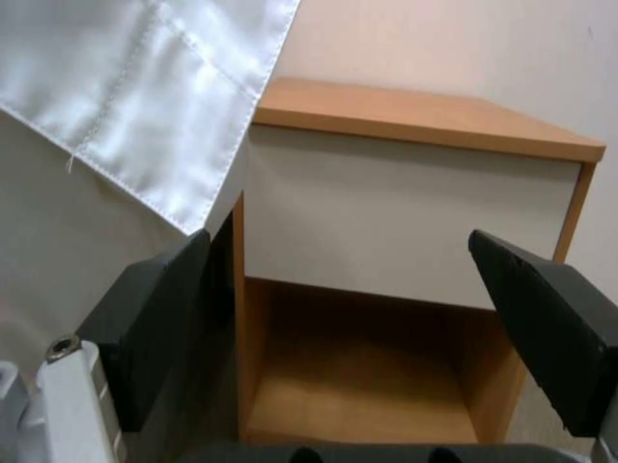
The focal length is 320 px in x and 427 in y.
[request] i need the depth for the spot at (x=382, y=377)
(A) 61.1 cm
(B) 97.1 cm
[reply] A
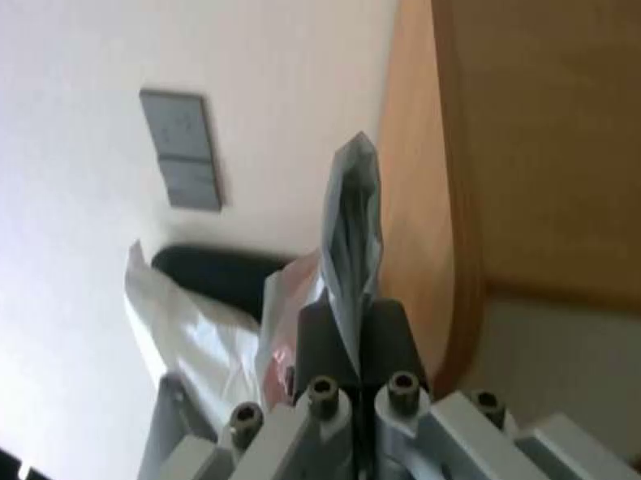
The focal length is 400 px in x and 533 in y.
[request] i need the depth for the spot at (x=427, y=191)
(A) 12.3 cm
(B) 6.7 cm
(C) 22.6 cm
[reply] C
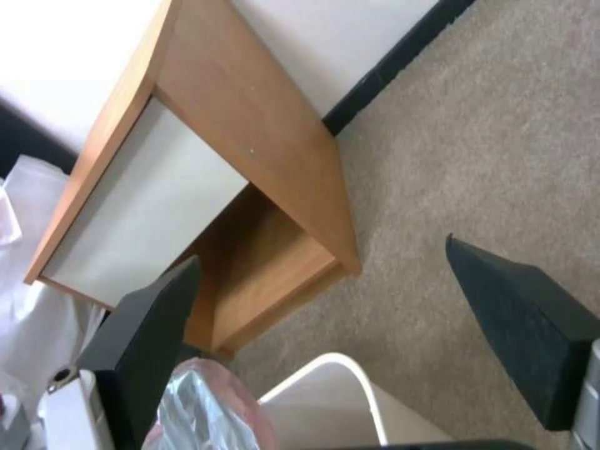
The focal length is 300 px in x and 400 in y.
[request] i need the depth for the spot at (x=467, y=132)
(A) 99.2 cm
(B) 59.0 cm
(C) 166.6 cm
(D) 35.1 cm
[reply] B
